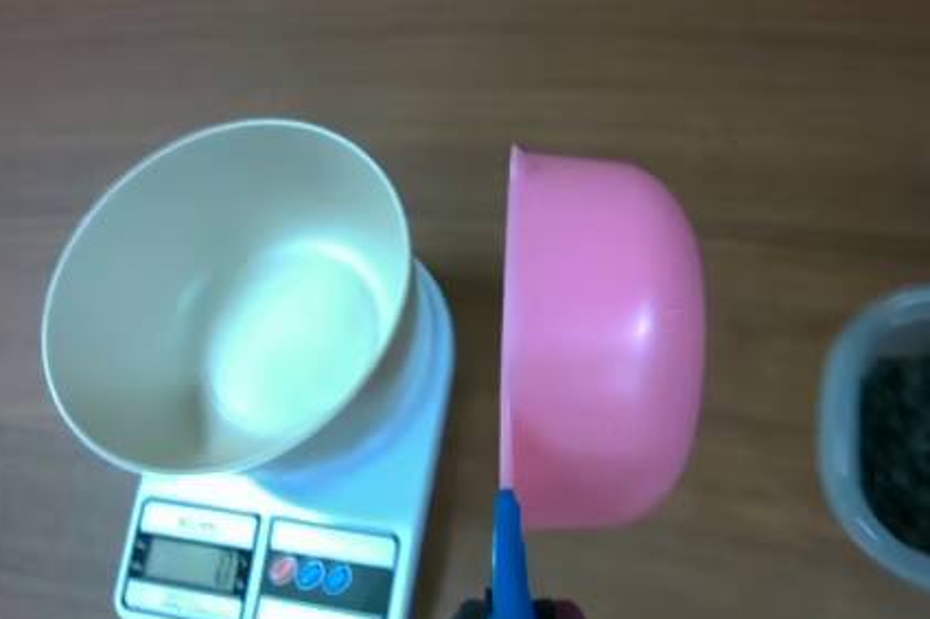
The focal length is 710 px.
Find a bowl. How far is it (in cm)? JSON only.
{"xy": [228, 292], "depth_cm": 37.0}
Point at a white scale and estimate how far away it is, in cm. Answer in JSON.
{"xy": [272, 558], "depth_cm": 34.0}
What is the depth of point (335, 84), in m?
0.460
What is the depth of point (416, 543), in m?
0.332
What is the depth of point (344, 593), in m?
0.329
